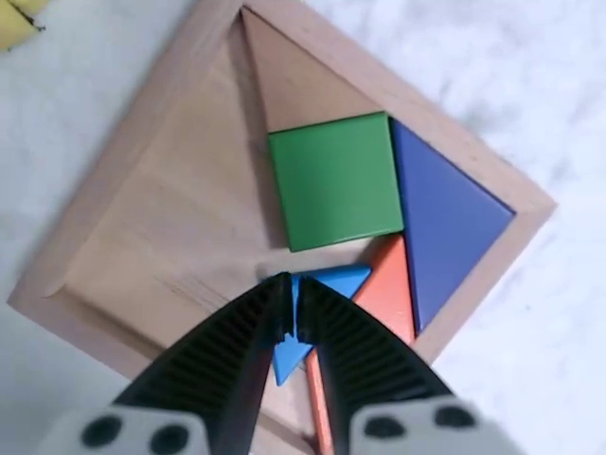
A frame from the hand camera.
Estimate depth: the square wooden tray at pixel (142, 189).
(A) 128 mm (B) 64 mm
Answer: (A)
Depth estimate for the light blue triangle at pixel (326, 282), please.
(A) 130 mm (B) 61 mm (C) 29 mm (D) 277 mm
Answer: (A)
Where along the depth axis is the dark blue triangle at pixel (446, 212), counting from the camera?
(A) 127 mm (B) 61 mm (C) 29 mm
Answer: (A)
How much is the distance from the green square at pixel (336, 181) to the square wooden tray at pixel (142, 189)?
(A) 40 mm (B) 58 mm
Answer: (B)
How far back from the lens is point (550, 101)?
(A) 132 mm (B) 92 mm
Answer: (A)
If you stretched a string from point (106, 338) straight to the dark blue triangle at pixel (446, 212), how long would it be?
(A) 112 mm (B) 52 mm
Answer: (A)
